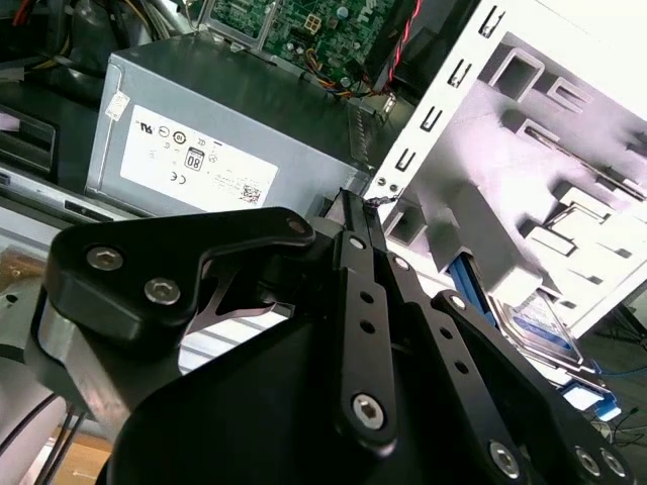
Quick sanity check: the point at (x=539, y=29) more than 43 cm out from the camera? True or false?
false
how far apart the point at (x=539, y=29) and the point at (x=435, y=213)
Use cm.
17.2 cm or so.
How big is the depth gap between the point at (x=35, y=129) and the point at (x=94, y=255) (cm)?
13.5 cm farther.
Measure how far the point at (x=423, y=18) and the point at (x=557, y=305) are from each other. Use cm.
About 40.5 cm, straight-line.
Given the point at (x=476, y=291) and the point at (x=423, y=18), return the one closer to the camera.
The point at (x=423, y=18) is closest.
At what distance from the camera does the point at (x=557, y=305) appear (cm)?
Estimated at 45.8 cm.
